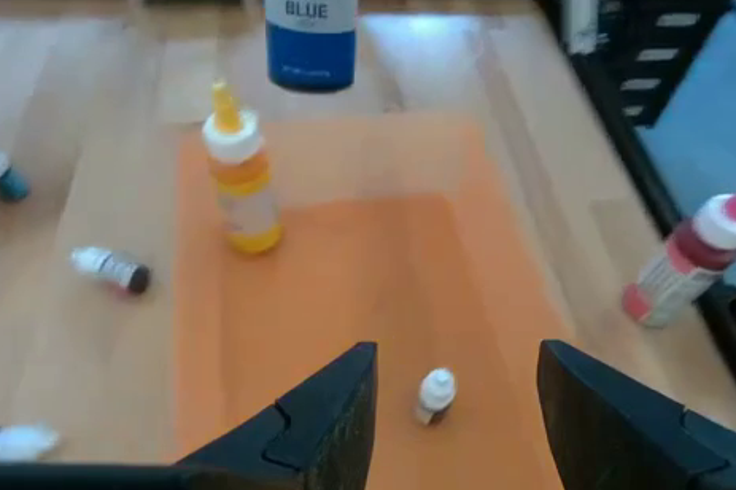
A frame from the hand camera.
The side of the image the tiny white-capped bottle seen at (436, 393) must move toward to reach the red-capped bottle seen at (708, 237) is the right.
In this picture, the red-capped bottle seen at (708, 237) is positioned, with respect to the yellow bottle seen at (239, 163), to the right.
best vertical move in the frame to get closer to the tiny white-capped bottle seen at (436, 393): down
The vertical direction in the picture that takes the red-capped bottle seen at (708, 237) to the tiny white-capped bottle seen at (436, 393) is down.
